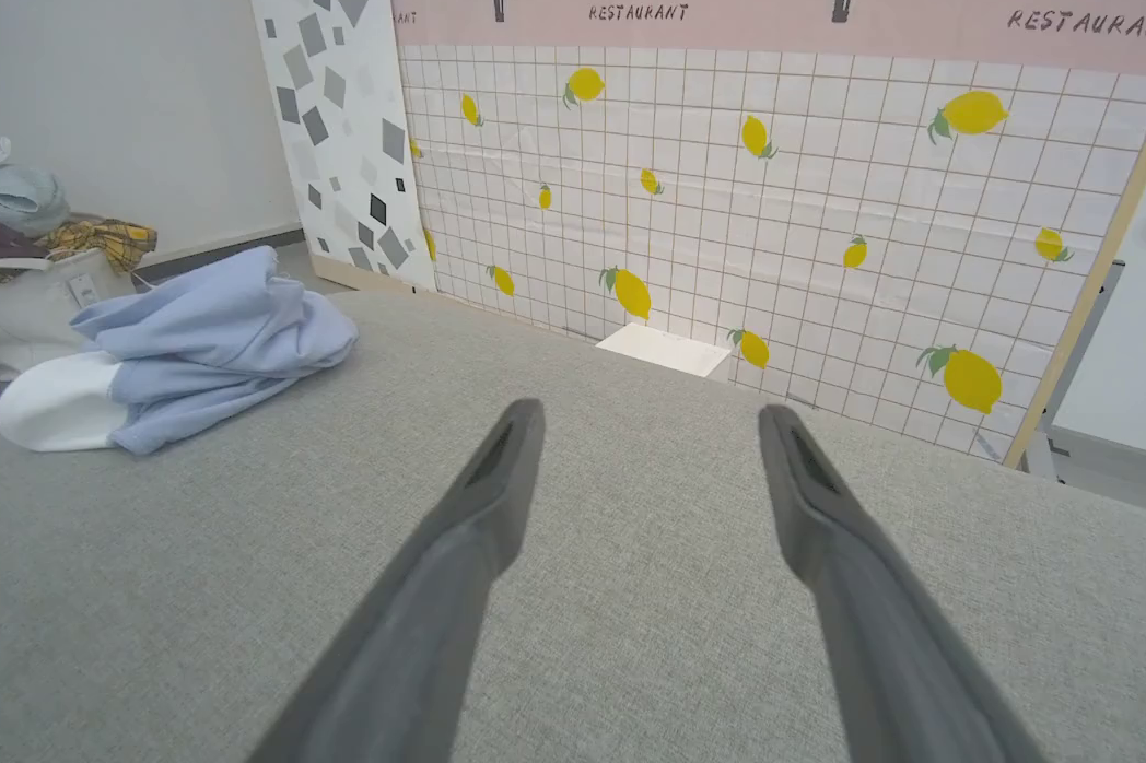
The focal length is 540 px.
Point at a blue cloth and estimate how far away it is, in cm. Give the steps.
Pixel: (230, 332)
Endpoints: (193, 270), (243, 410)
Size in pixels = sqrt((243 - 193)^2 + (410 - 270)^2) = 149 px
True size ≈ 10.0 cm
Distance from the camera = focal length * true size / size in pixels = 540 * 10.0 / 149 = 36.2 cm
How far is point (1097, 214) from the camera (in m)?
0.64
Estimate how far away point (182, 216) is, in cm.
158.0
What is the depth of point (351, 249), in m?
1.45
